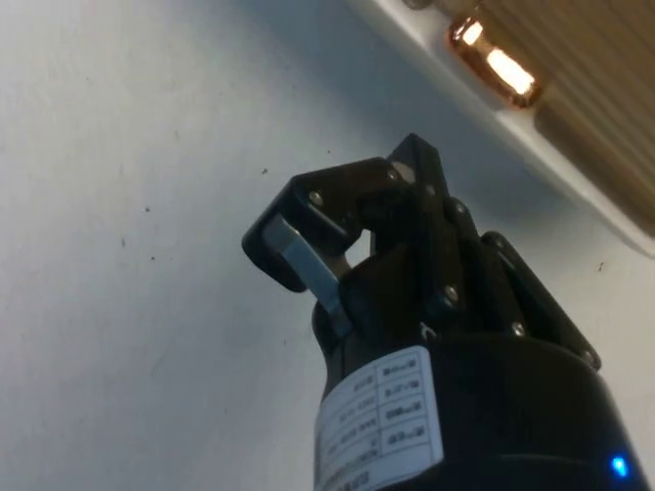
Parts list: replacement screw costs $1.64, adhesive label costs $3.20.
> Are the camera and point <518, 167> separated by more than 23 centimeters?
yes
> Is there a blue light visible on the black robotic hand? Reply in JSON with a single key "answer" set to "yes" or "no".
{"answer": "yes"}
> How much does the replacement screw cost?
The replacement screw costs $1.64.
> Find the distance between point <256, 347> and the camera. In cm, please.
39.9
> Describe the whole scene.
A black robotic hand with jointed fingers and a white printed label reaches over a pale, speckled surface. In the upper right is part of a white-rimmed object with a brown, ridged-looking interior and a shiny copper-coloured piece near its edge.
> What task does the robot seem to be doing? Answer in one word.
Reaching
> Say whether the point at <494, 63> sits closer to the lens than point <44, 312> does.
yes
